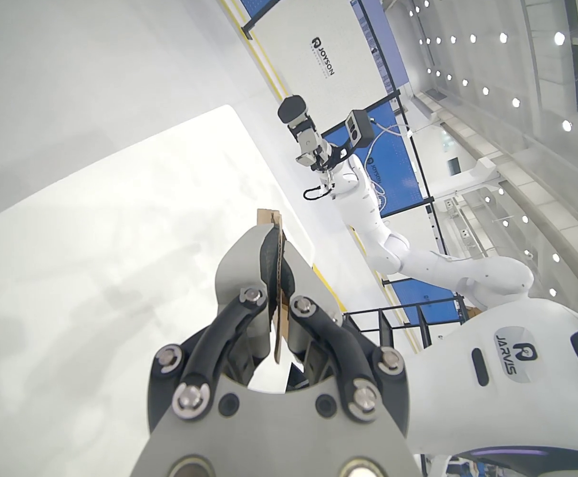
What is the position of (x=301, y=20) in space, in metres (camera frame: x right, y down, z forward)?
(0.129, -2.249, 2.288)

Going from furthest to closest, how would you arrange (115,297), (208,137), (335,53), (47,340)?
(335,53), (208,137), (115,297), (47,340)

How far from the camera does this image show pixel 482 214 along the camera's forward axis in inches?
188.23

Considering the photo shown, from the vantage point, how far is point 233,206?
0.56 m

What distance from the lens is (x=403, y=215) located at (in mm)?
3381

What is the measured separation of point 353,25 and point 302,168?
1457mm

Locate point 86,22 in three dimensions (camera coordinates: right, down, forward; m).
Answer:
(-0.969, -1.041, 0.947)

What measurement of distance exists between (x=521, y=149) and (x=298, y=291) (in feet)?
20.00

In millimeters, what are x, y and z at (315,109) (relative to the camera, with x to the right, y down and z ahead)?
(328, -1570, 2796)

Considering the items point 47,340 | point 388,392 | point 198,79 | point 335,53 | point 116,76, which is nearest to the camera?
point 388,392

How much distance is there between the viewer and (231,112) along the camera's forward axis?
2.178 feet

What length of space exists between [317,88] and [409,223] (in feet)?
7.33

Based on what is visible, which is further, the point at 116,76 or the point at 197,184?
the point at 116,76

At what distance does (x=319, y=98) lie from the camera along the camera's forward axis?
8.874ft

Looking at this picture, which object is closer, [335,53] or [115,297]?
[115,297]

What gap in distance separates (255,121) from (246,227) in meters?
1.86

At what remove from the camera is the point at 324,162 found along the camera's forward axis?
49.6 centimetres

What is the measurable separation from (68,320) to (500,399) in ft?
2.07

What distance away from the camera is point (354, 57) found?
2372 millimetres

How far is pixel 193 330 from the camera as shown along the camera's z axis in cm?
37.2

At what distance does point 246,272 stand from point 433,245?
4.04m

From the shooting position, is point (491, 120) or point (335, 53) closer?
point (335, 53)

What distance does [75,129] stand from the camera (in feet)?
2.69
